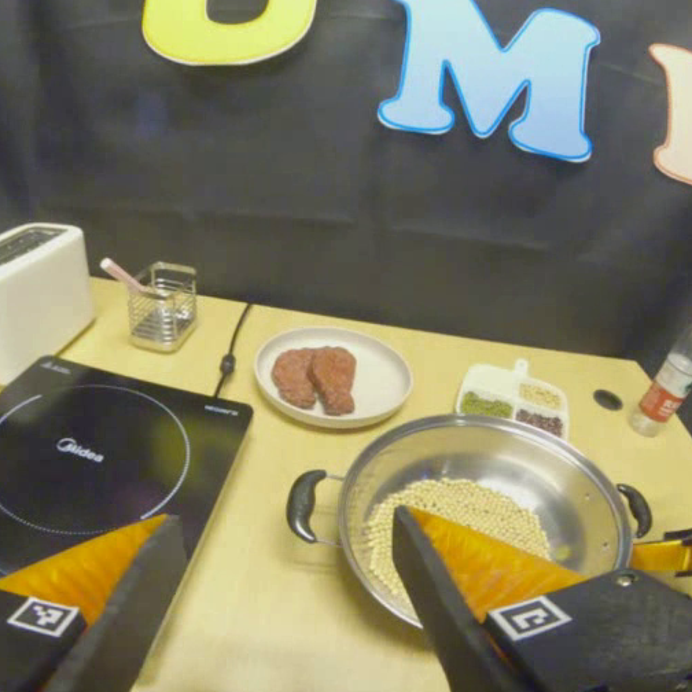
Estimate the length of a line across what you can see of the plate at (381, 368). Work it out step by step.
Physical size ≈ 22.7 cm
Edges: (256, 377), (411, 377)
Apparent size = 411 − 256 = 155 px
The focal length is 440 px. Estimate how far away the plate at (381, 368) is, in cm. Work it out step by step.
Distance from the camera = focal length × physical size / apparent size = 440 × 22.7 / 155 = 64.4 cm
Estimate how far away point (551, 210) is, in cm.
68.9
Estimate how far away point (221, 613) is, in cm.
28.3
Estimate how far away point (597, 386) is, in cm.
65.7
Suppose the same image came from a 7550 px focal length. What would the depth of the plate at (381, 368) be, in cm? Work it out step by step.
Distance from the camera = focal length × physical size / apparent size = 7550 × 22.7 / 155 = 1105.7 cm
